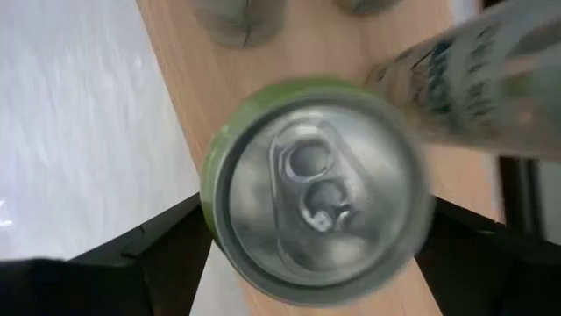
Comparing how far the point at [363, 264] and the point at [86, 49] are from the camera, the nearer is the point at [363, 264].
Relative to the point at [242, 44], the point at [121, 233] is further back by 2 inches.
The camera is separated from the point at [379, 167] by 3 inches.
